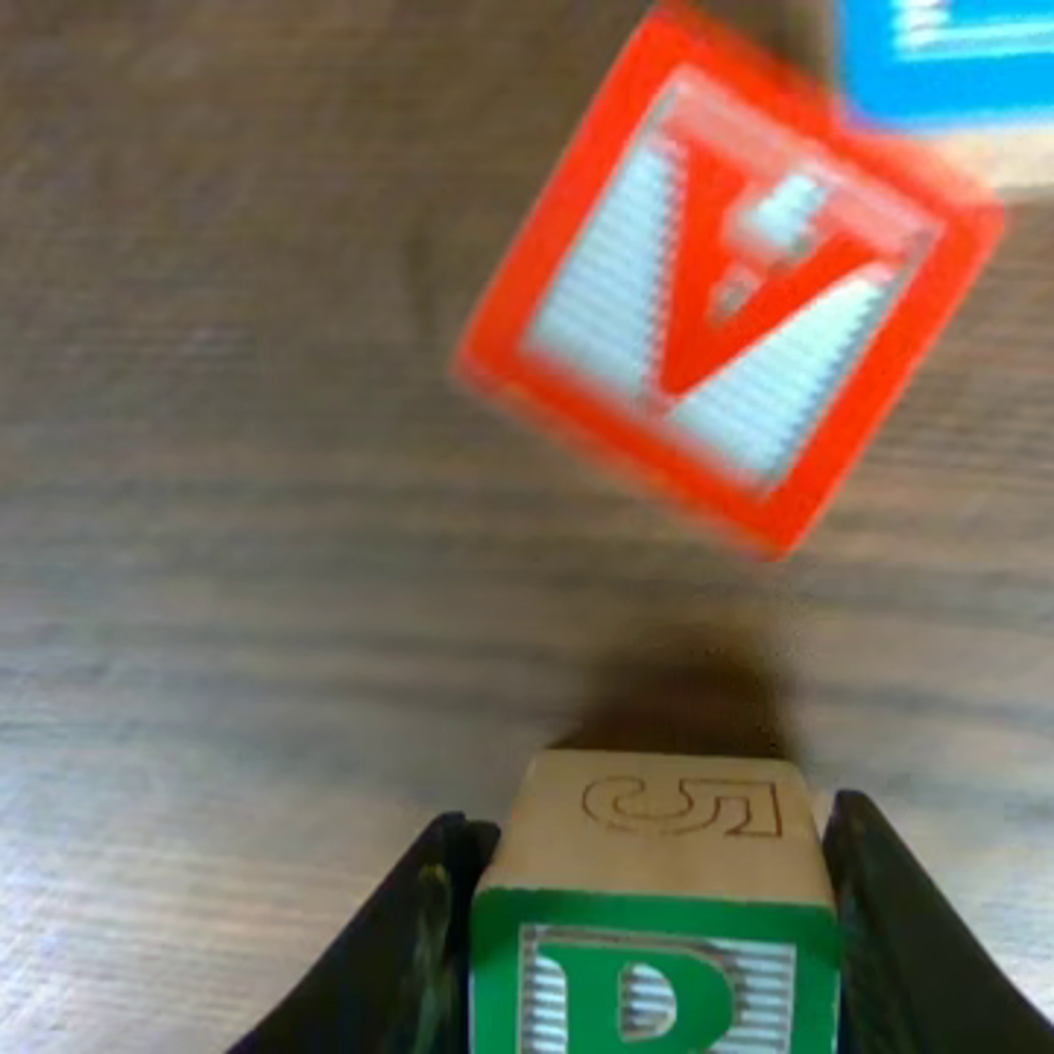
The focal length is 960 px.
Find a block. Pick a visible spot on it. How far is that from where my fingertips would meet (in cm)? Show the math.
Where the fingertips would meet: pixel (619, 866), depth ≈ 9.5 cm
Block: pixel (651, 903), depth ≈ 7.5 cm
Ahead = object depth − fingertip depth = 7.5 − 9.5 = -2.0 cm
Right of the fingertips ≈ 0.3 cm
Down from the fingertips ≈ -0.4 cm
Straight-line distance = √(ahead² + right² + down²) = √((-2.0)² + 0.3² + (-0.4)²) = 2.1 cm
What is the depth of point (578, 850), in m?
0.08
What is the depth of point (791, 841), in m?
0.09
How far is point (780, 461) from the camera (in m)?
0.07
